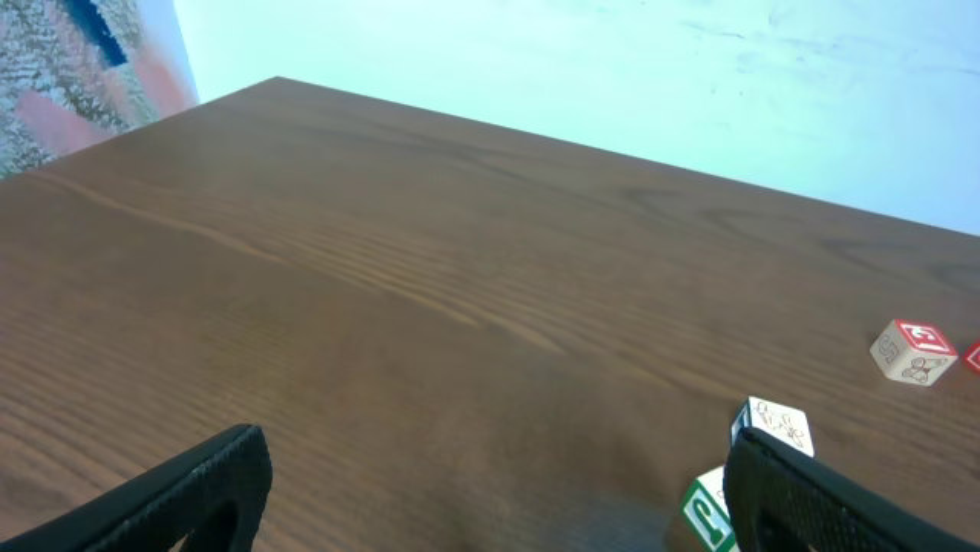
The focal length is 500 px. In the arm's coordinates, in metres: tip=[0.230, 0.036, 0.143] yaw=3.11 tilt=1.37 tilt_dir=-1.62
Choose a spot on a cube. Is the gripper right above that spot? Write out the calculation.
Cube: pixel (913, 353)
Where the gripper would land: below the image
Gap right in the image ≈ 0.292 m
Gap up in the image ≈ 0.172 m
Image right, in the arm's axes = (cos(yaw), sin(yaw)) = (cos(3.11), sin(3.11)) = (-1.000, 0.032)
Image up, in the arm's axes = (-sin(yaw), cos(yaw)) = (-0.032, -1.000)
Move = gap right · image right + gap up · image up = 0.292 · (-1.000, 0.032) + 0.172 · (-0.032, -1.000) = (-0.298, -0.163) m
Target = tip + move = (0.230, 0.036) + (-0.298, -0.163) = (-0.068, -0.127) m
Length of the move = √((-0.298)² + (-0.163)²) = 0.340 m
Lined up (within 0.02 m)? 0.340 ≥ 0.02, so no
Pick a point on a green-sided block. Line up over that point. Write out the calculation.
Green-sided block: pixel (706, 512)
Where the gripper would land: below the image
Gap right in the image ≈ 0.116 m
Gap up in the image ≈ 0.063 m
Image right, in the arm's axes = (cos(yaw), sin(yaw)) = (cos(3.11), sin(3.11)) = (-1.000, 0.032)
Image up, in the arm's axes = (-sin(yaw), cos(yaw)) = (-0.032, -1.000)
Move = gap right · image right + gap up · image up = 0.116 · (-1.000, 0.032) + 0.063 · (-0.032, -1.000) = (-0.118, -0.059) m
Target = tip + move = (0.230, 0.036) + (-0.118, -0.059) = (0.112, -0.023) m
Length of the move = √((-0.118)² + (-0.059)²) = 0.132 m
Lined up already (within 0.02 m)? 0.132 ≥ 0.02, so no
